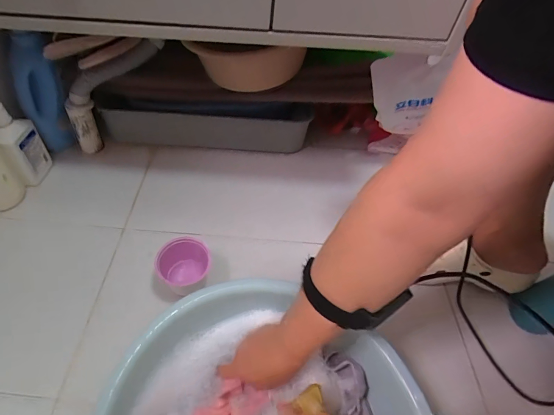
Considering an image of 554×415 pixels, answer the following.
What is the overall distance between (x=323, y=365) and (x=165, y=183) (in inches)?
18.89

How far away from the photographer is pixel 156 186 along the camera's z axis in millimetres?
698

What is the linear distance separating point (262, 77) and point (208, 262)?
1.242 feet

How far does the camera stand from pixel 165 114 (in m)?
0.735

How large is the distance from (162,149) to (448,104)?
2.241 feet

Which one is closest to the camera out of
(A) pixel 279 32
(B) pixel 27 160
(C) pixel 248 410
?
(C) pixel 248 410

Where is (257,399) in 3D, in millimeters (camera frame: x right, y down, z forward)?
(-26, 245, 430)

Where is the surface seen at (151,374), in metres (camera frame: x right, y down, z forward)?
(-0.157, 0.210, 0.408)

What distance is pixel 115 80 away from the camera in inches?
27.34

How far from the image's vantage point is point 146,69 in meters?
0.713

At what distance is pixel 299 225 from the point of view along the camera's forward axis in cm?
67.6

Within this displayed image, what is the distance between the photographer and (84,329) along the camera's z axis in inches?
21.41

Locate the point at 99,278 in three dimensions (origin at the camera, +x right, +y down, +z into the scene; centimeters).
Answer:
(-32.1, 12.8, 58.0)

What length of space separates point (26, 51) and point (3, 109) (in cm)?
12.8

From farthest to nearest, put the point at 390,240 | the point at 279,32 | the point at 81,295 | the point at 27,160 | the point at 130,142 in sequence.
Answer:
the point at 130,142
the point at 27,160
the point at 81,295
the point at 279,32
the point at 390,240

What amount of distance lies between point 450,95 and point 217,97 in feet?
1.842

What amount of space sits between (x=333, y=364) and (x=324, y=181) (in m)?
0.410

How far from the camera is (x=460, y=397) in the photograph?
492mm

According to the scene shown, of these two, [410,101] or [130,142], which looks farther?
[130,142]

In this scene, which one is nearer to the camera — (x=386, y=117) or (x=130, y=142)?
(x=386, y=117)

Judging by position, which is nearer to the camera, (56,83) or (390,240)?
(390,240)

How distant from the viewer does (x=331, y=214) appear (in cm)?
68.6

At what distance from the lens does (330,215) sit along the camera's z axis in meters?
0.685
